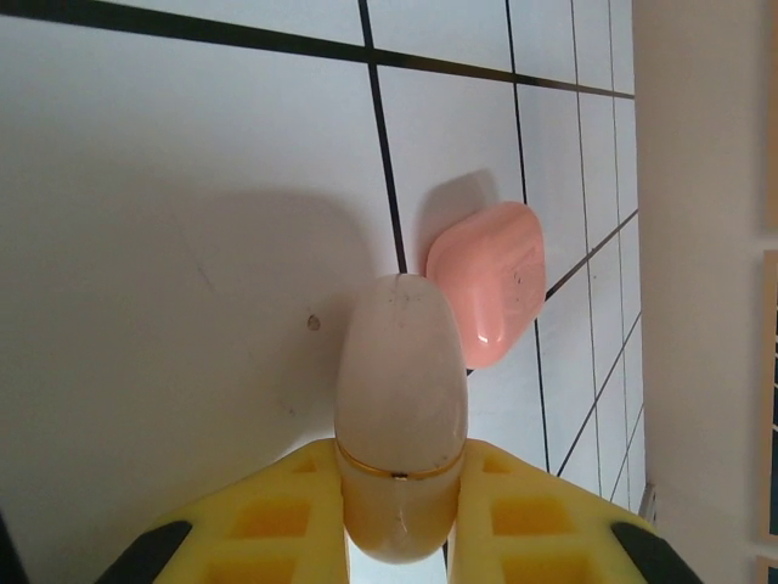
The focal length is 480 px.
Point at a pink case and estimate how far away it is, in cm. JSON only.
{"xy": [488, 260], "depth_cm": 13.6}
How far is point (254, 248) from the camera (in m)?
0.09
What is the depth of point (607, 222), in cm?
34.4
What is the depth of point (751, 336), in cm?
48.1
